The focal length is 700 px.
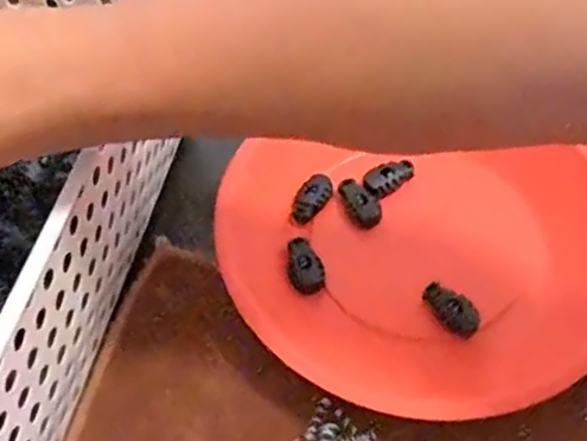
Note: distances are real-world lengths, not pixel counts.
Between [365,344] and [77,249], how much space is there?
0.13 meters

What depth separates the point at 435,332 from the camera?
1.060 ft

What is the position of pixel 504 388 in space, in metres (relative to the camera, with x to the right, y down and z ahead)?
(0.087, 0.069, 0.290)

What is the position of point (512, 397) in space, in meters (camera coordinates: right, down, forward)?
(0.089, 0.072, 0.284)

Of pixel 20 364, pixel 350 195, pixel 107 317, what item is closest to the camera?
pixel 20 364

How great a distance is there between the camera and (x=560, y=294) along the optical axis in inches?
12.72

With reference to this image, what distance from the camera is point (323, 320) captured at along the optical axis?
12.64 inches

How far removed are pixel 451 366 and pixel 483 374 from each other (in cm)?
1.4

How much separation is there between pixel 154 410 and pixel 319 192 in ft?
0.44

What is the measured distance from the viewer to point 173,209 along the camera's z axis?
1.176ft

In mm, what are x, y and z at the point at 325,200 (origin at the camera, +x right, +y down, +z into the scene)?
(17, -10, 362)

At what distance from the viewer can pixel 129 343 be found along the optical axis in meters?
0.33

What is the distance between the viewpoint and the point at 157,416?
0.31m

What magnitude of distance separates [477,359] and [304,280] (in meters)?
0.09

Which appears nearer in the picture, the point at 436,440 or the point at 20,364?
the point at 20,364

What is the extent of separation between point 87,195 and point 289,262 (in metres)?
0.12

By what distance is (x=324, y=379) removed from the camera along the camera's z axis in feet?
0.95

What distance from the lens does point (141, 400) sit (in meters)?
0.31

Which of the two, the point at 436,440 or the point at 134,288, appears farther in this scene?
the point at 134,288

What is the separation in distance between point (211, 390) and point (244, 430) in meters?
0.02

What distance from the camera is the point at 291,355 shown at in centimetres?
29.5

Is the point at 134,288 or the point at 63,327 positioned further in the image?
the point at 134,288

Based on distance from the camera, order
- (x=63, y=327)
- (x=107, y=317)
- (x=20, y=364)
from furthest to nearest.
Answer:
(x=107, y=317)
(x=63, y=327)
(x=20, y=364)
